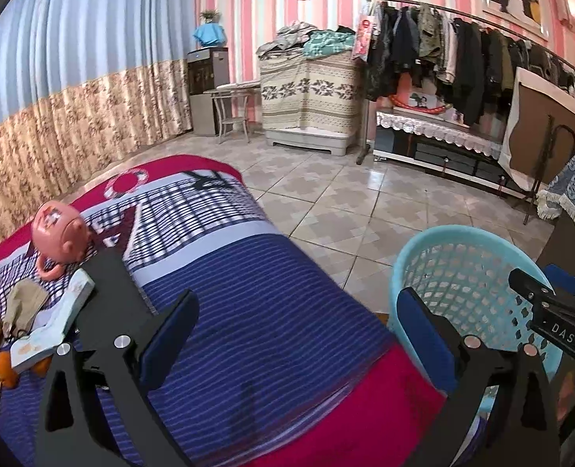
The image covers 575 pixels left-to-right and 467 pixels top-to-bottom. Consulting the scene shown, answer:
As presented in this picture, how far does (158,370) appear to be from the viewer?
0.215 feet

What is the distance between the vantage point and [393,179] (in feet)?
4.911

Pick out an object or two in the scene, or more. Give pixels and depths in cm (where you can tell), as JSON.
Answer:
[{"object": "pink pig-shaped toy", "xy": [63, 235]}, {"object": "striped blanket", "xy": [257, 319], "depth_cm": 17.9}, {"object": "light blue basket", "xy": [454, 244], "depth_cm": 27.1}]

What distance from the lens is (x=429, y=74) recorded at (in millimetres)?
1336

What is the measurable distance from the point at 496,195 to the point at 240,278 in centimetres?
203.5

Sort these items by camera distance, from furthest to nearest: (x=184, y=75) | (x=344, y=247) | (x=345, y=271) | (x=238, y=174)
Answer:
(x=184, y=75)
(x=344, y=247)
(x=345, y=271)
(x=238, y=174)

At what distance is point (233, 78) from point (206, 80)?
0.313 meters

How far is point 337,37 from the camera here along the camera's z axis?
1.289 metres

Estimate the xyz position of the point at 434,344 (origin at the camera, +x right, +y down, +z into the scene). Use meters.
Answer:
(0.051, 0.040, 0.068)

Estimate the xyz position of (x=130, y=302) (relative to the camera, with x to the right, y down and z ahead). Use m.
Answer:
(-0.133, 0.059, 0.168)

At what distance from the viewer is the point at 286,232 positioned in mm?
1068

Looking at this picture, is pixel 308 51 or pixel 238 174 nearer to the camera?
pixel 238 174

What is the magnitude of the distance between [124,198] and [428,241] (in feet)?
1.381

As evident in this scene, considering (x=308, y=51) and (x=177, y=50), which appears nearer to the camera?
(x=308, y=51)

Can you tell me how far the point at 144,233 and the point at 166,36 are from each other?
9.141 feet

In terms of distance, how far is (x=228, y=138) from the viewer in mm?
2261

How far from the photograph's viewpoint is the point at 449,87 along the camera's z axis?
1.176m

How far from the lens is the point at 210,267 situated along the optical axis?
0.216 m
